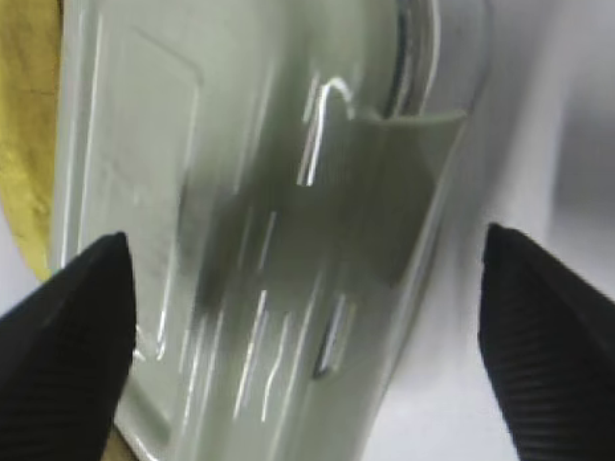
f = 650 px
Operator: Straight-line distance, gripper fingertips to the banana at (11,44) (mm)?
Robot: 208 millimeters.
